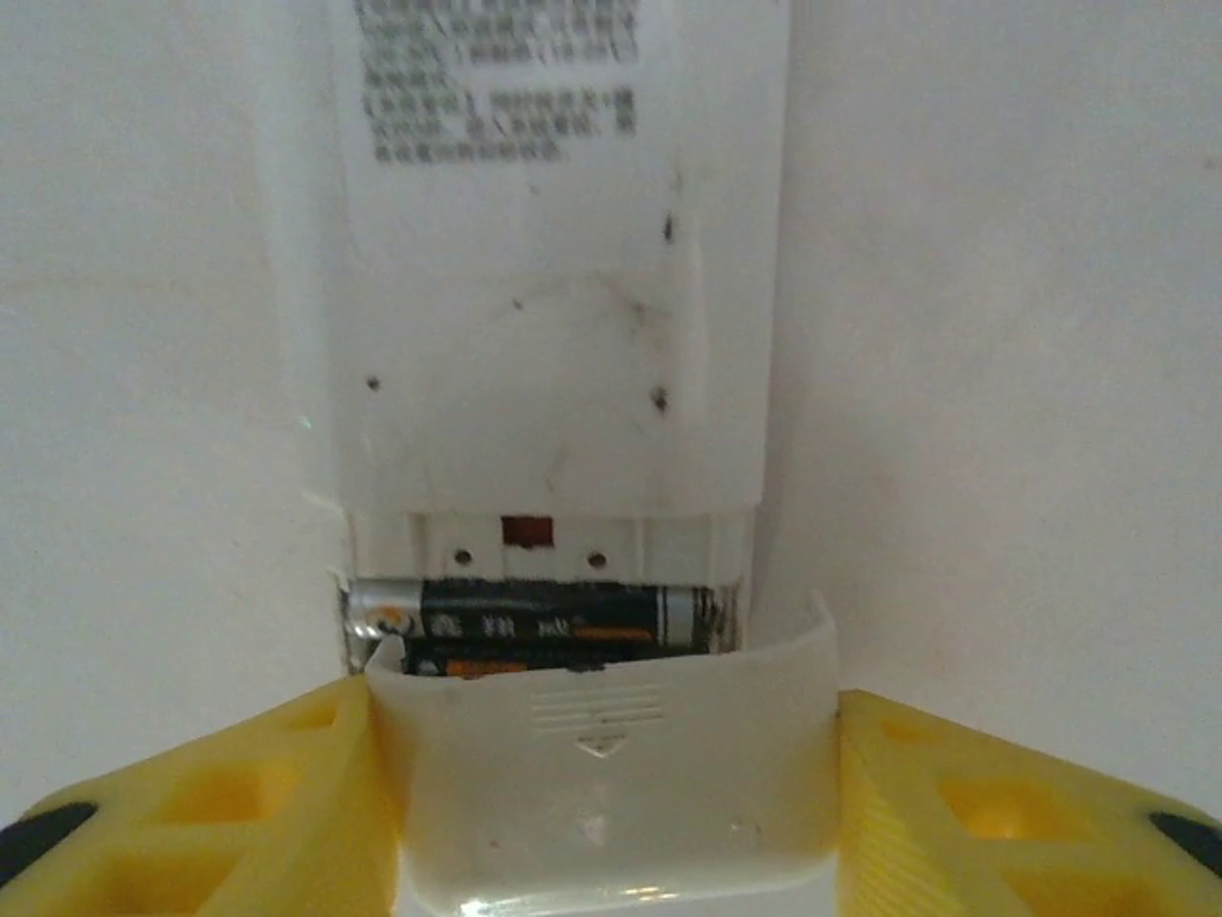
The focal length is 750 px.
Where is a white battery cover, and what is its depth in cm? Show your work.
Location: (608, 812)
Edges: (402, 783), (834, 739)
Apparent size = √((834 - 402)² + (783 - 739)²) = 434 px
Physical size ≈ 4.7 cm
Depth = focal length × physical size / apparent size = 750 × 4.7 / 434 = 8.1 cm
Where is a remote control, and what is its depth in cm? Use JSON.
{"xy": [556, 287], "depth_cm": 7.3}
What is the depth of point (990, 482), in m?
0.096
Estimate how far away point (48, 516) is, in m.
0.104
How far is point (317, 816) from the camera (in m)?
0.062
